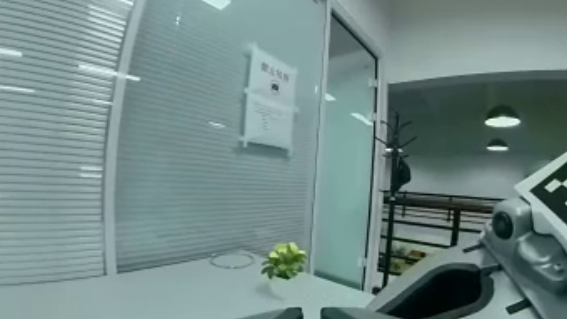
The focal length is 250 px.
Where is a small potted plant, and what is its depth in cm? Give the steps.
Location: (284, 264)
Opposite edges: (269, 279), (299, 248)
Span in pixels = sqrt((299 - 269)^2 + (279 - 248)^2) = 43 px
True span ≈ 12.0 cm
Distance = focal length * true span / span in pixels = 250 * 12.0 / 43 = 69.8 cm
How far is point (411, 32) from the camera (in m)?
2.212
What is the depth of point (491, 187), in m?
3.570
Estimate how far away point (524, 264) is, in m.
0.114
